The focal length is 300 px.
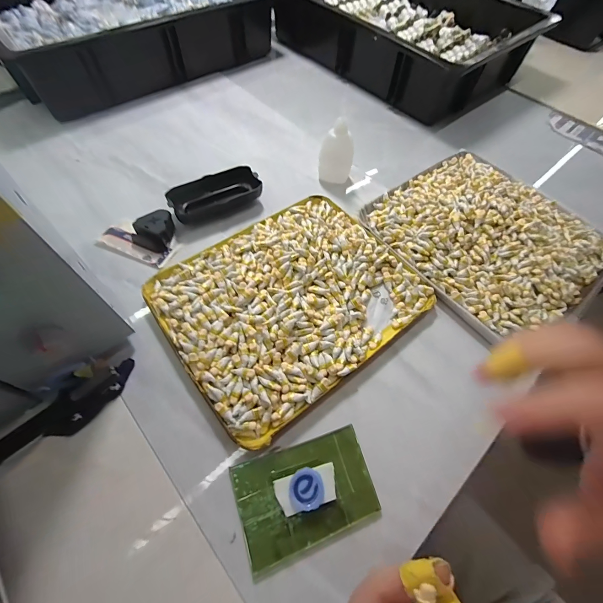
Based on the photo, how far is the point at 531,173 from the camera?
0.512 m

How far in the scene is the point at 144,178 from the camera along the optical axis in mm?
409

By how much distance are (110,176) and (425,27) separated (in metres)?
0.631

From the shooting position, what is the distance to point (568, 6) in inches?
24.64

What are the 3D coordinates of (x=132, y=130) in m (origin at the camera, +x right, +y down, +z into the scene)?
(-0.254, -0.258, 0.456)

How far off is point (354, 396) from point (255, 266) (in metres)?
0.160

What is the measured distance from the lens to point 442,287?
0.326 meters

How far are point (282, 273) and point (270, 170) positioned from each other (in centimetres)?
20.1

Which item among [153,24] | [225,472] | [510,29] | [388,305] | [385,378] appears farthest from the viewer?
[510,29]

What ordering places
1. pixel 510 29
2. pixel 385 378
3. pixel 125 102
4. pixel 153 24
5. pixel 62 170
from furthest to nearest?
pixel 510 29 > pixel 125 102 > pixel 153 24 > pixel 62 170 > pixel 385 378

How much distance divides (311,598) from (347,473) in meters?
0.079

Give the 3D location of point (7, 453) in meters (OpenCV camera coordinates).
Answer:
(-0.228, 0.118, 0.234)

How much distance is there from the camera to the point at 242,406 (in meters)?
0.254

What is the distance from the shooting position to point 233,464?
242mm

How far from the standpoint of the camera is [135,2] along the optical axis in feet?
1.899

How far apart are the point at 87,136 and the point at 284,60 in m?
0.384

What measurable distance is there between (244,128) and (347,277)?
325 millimetres

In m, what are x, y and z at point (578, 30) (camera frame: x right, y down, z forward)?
(0.589, -0.576, 0.643)

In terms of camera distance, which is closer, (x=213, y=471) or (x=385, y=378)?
(x=213, y=471)

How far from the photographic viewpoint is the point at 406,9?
1.984 feet

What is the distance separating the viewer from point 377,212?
1.223 feet

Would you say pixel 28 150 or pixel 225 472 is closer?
pixel 225 472

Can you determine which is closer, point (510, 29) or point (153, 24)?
point (153, 24)
